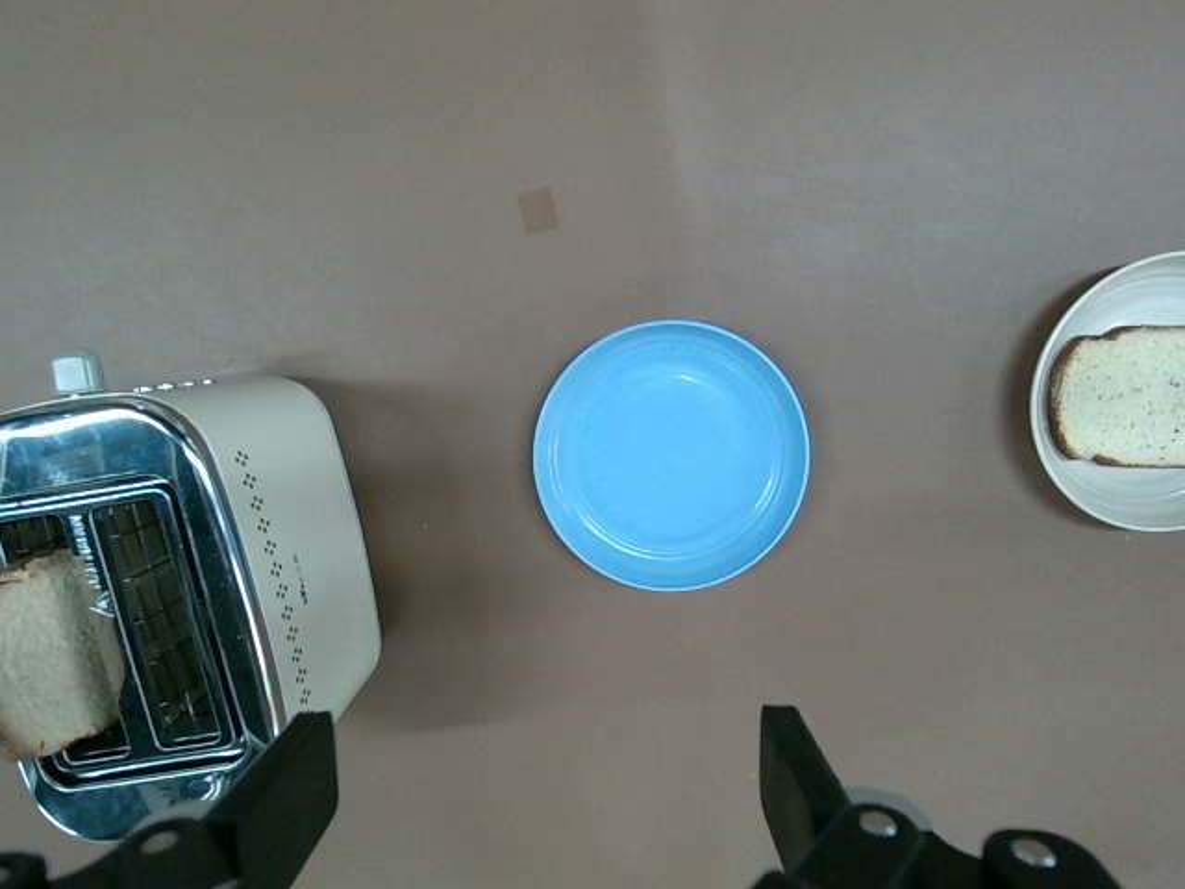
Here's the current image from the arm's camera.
Between the slice @ 1117,384 and the blue plate @ 673,443, how far is it in inches?
Answer: 12.6 inches
Judging by the image, how wide do you think the blue plate @ 673,443 is in inches?
Answer: 7.8 inches
Which of the toaster @ 199,495 and the slice @ 1117,384 is at the front, depth-wise?
Answer: The toaster
